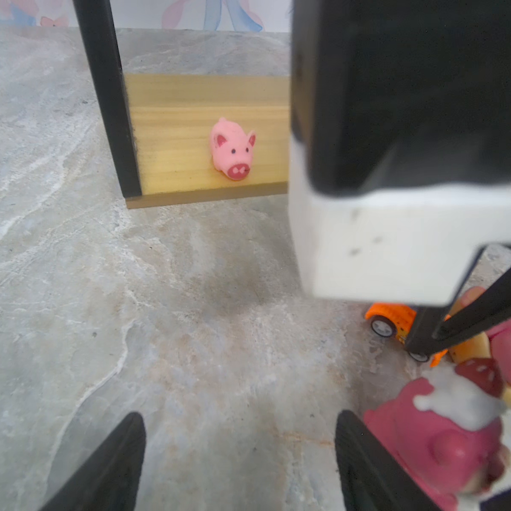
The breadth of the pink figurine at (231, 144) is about 1.4 inches.
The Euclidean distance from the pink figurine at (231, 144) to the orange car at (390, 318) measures 5.9 inches.
